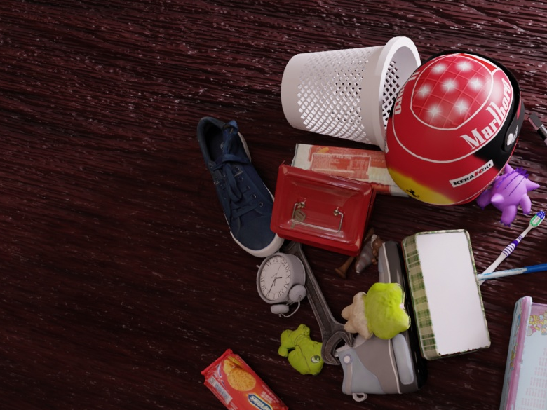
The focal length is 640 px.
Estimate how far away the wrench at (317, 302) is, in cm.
111.7
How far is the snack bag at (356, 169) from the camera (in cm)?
116.8
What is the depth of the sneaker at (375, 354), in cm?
108.8
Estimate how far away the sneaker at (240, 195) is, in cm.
115.0
